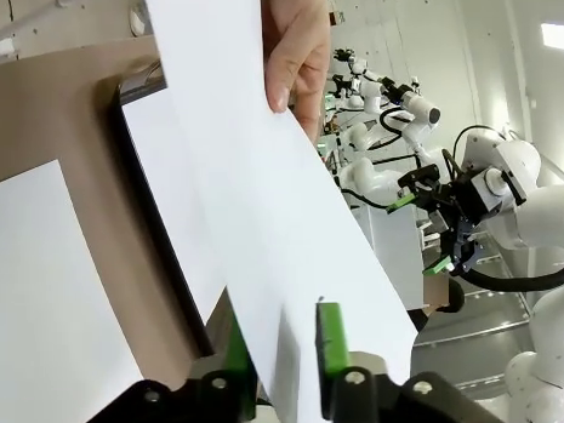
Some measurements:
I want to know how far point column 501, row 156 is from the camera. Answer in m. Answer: 0.532 meters
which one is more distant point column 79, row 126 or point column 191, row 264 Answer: point column 191, row 264
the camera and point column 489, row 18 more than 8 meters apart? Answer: no
